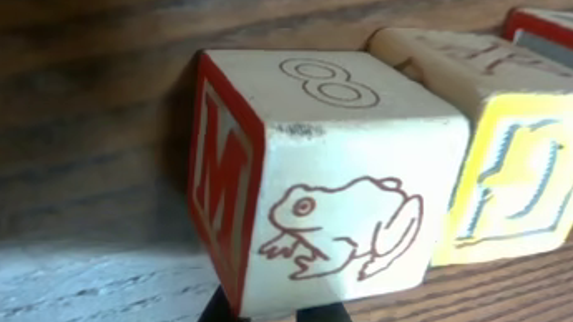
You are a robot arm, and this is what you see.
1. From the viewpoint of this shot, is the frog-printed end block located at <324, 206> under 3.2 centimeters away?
no
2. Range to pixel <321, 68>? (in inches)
about 3.3 inches
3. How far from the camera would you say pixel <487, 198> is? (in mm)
about 82 millimeters
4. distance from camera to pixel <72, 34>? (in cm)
about 7.5 centimeters
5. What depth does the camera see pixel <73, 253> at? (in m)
about 0.094 meters
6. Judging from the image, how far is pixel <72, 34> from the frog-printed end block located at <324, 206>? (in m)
about 0.043 meters
